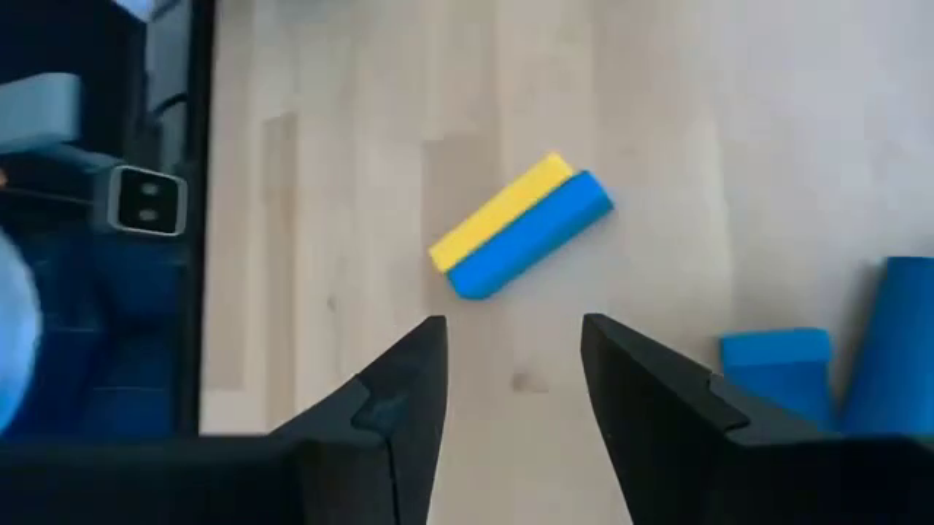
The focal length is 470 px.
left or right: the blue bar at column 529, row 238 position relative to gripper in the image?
Right
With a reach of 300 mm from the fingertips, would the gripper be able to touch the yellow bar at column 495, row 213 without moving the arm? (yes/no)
Yes
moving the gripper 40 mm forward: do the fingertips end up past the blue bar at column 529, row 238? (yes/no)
No
